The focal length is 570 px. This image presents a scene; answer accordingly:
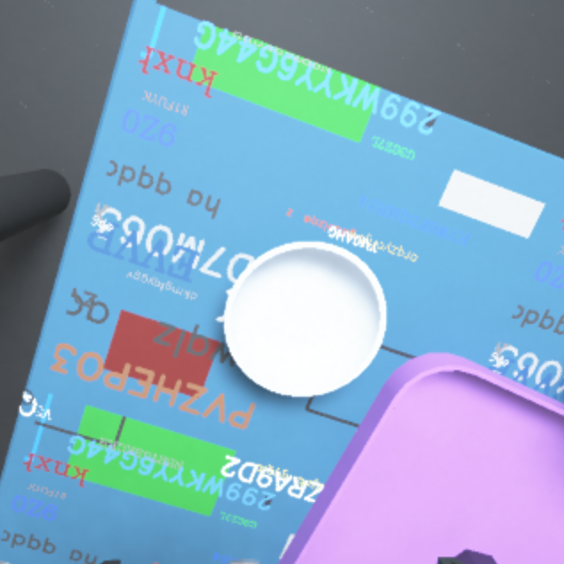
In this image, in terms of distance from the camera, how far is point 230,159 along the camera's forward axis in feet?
0.99

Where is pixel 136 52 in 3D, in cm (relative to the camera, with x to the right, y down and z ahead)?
(-7.4, -11.4, 28.5)

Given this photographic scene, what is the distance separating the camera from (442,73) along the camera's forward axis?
1.11 metres

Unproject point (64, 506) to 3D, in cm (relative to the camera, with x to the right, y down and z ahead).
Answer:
(-13.6, 14.0, 34.0)

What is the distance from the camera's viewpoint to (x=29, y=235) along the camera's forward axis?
1.09 metres

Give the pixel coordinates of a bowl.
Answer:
[305,319]

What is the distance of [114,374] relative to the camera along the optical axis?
324mm

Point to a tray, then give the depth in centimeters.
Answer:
(454, 497), 36.4 centimeters

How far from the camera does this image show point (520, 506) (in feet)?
1.22

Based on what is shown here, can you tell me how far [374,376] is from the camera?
342 millimetres

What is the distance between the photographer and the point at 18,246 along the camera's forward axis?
1.09 meters

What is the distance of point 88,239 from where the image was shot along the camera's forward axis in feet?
1.00
